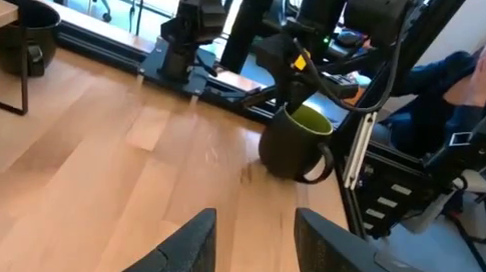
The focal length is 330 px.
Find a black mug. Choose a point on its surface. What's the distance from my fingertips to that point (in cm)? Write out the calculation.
Where the fingertips would meet: at (254, 220), depth ≈ 11.0 cm
Black mug: at (294, 141), depth ≈ 49.3 cm
Ahead = object depth - fingertip depth = 49.3 - 11.0 = 38.3 cm
Right of the fingertips ≈ 9.6 cm
Down from the fingertips ≈ -5.2 cm
Total distance = √(ahead² + right² + down²) = √(38.3² + 9.6² + (-5.2)²) = 39.8 cm
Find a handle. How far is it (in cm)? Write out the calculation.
Position in the image: (35, 53)
Edge pixels: (34, 43), (36, 76)
Apparent size = √((36 - 34)² + (76 - 43)²) = 33 px
Physical size ≈ 4.7 cm
Distance from the camera = focal length × physical size / apparent size = 330 × 4.7 / 33 = 47.0 cm
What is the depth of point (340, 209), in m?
0.541
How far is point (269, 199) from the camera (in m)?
0.497
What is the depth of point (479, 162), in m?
0.633
